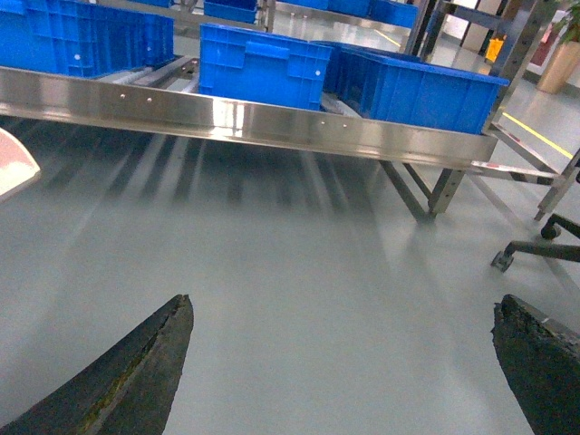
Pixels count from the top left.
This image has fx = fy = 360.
What's the approach distance from the fingertips to the tray @ (14, 163)?
[A] 10.8cm
[B] 18.9cm
[B]

Lateral shift needed to align the end effector with the tray @ (14, 163)?
[A] left 23.4cm
[B] right 23.4cm
[A]

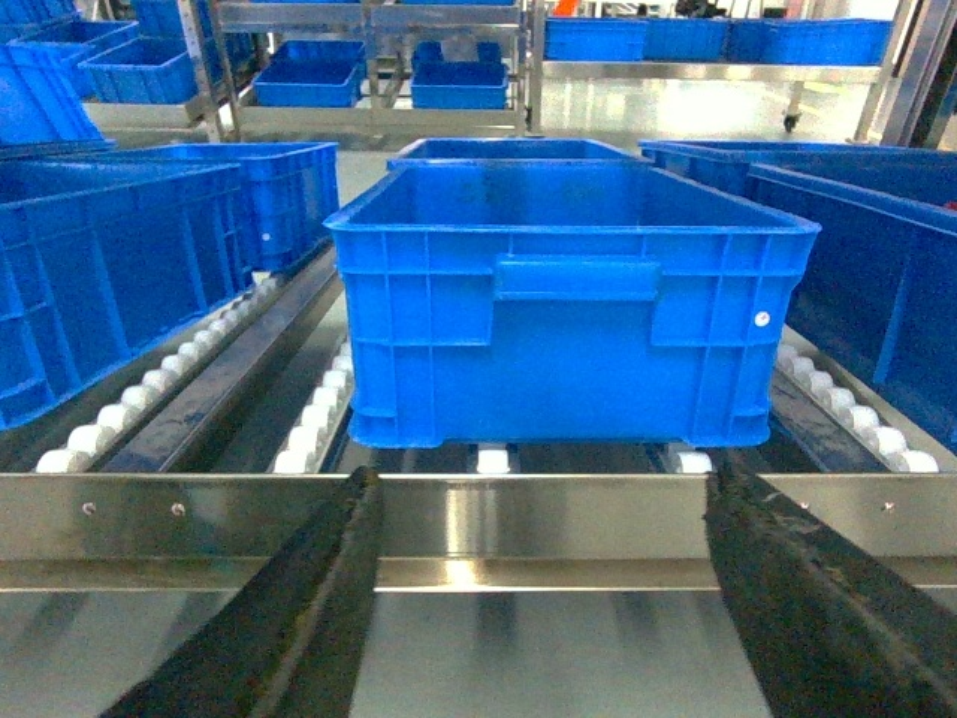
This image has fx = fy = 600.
What's the approach distance from the fingertips to the crates @ (568, 299)?
[A] 15.4cm
[B] 49.2cm
[C] 27.5cm
[C]

Lateral shift needed to align the end effector with the crates @ (568, 299)?
[A] left 3.6cm
[B] right 3.6cm
[B]

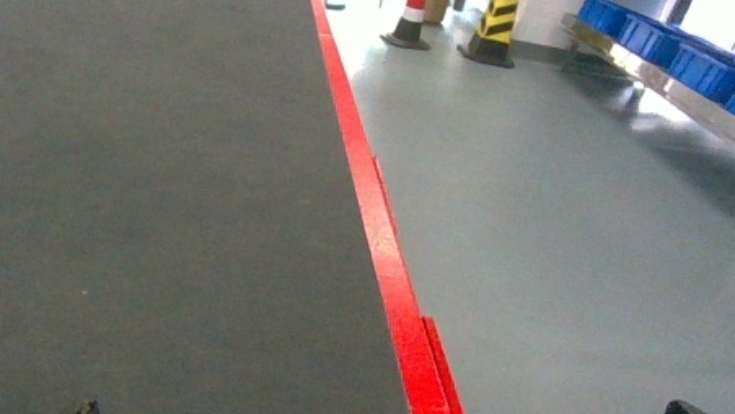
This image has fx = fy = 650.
What's the approach distance from the fingertips to the red strip @ (416, 378)?
[A] 56.8cm
[B] 12.4cm
[C] 26.6cm
[C]

Lateral shift needed to align the end effector with the red strip @ (416, 378)?
[A] left 6.8cm
[B] right 6.8cm
[B]

